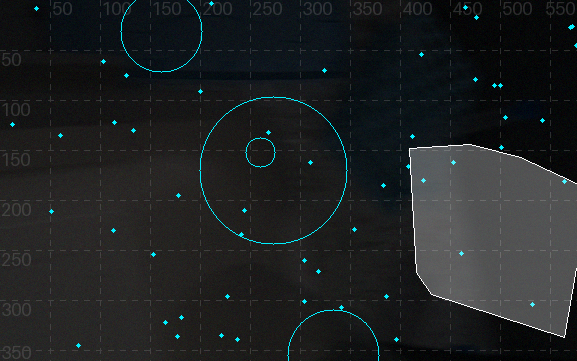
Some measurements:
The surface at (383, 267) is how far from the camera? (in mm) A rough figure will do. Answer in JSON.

{"result_mm": 510}

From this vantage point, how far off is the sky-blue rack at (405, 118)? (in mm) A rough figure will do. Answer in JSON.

{"result_mm": 484}

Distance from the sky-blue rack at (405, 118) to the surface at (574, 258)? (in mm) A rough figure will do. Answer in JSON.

{"result_mm": 300}

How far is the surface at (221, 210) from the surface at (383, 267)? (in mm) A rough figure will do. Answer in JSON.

{"result_mm": 308}

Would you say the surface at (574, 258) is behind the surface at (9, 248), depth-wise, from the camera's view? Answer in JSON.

{"result": true}

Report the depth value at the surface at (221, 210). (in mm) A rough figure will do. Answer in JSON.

{"result_mm": 247}

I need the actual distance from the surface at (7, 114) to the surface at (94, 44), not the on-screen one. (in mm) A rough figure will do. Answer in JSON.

{"result_mm": 216}

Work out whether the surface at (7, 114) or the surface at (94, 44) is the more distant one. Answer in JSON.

{"result": "surface at (94, 44)"}

